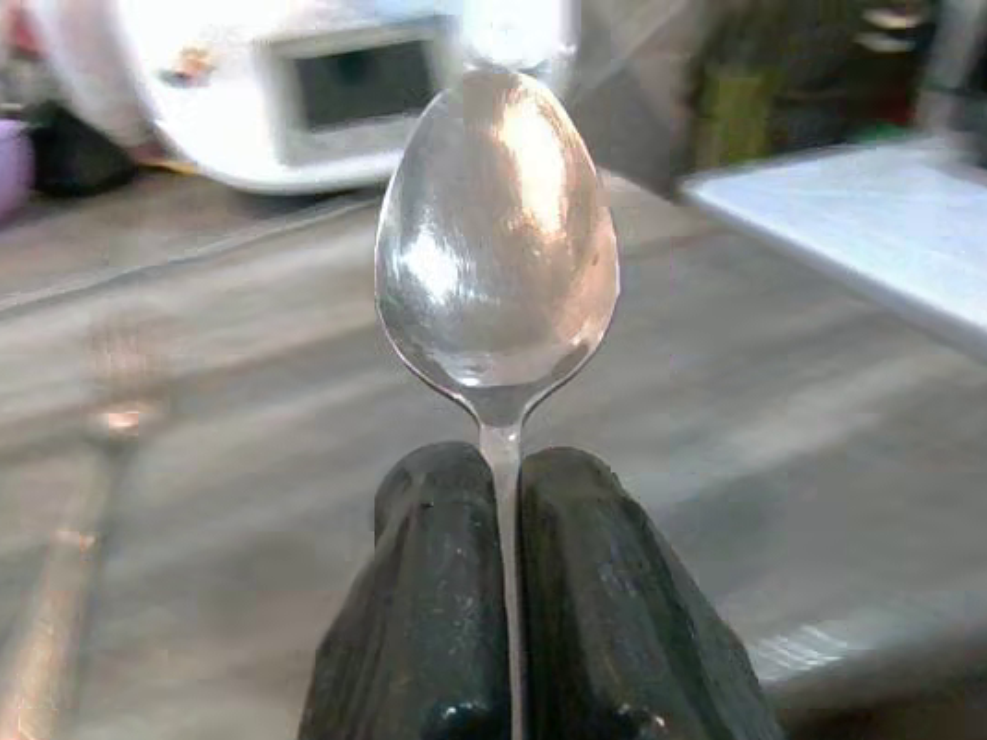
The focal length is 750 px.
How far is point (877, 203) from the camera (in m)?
0.400
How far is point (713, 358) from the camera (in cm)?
26.9
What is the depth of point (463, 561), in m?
0.070
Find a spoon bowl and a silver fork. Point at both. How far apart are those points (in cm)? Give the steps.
Spoon bowl: pixel (495, 229), depth ≈ 12.5 cm
Silver fork: pixel (56, 593), depth ≈ 20.9 cm
Gap across the image ≈ 13.9 cm
Depth gap = 20.9 - 12.5 = 8.4 cm
Distance = √(gap across the image² + depth gap²) = √(13.9² + 8.4²) = 16.2 cm
